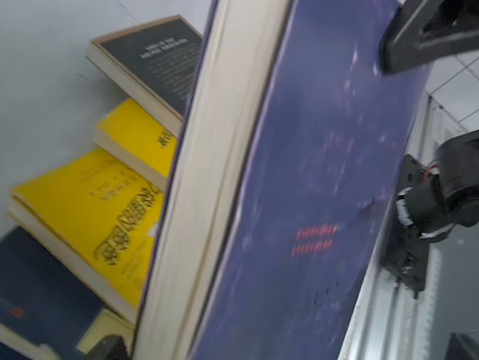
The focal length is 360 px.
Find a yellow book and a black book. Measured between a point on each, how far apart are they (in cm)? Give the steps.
Yellow book: pixel (90, 208), depth ~ 26.8 cm
Black book: pixel (147, 57), depth ~ 36.1 cm
Offset across the image ~ 12.8 cm
Depth offset = 36.1 - 26.8 = 9.3 cm
Straight-line distance = sqrt(offset across the image**2 + depth offset**2) = sqrt(12.8**2 + 9.3**2) = 15.8 cm
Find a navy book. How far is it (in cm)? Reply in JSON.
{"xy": [16, 294], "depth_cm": 22.0}
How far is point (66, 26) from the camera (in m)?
0.374
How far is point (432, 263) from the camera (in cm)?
49.5
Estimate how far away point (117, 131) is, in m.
0.306
